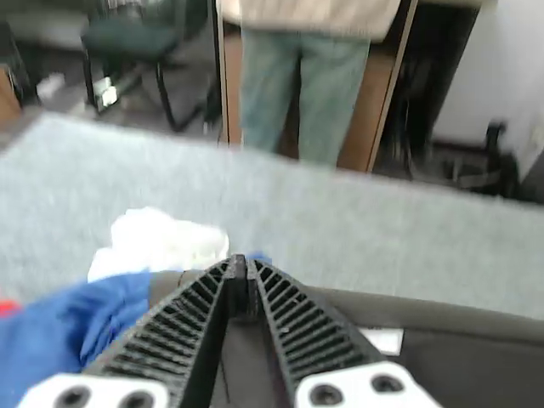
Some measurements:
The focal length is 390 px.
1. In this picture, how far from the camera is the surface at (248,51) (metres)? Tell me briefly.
From the viewpoint of this photo, the surface at (248,51) is 1.010 m away.
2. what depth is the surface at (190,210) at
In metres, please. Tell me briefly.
The range from the camera to the surface at (190,210) is 0.512 m.
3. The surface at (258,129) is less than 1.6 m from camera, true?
yes
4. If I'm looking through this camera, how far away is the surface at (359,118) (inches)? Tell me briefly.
The surface at (359,118) appears at a camera distance of 51.9 in.
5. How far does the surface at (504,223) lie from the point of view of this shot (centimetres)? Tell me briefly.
From the viewpoint of this photo, the surface at (504,223) is 52.2 cm away.
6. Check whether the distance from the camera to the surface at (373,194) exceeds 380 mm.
yes
